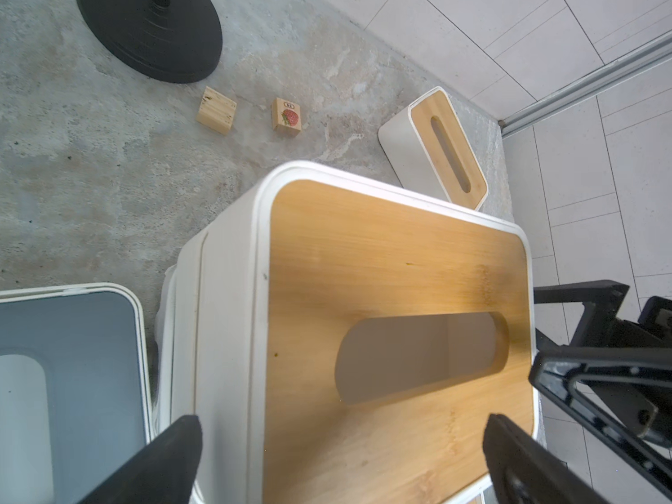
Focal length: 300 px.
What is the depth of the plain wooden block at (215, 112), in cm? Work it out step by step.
Physical size ≈ 3.2 cm
Edges: (208, 127), (224, 96)
Size in the image = √((224 − 208)² + (127 − 96)²) = 35 px
Distance from the camera = focal length × physical size / size in the image = 300 × 3.2 / 35 = 27.4 cm
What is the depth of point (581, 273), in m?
0.634
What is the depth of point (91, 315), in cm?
17.8
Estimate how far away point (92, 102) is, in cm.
23.8
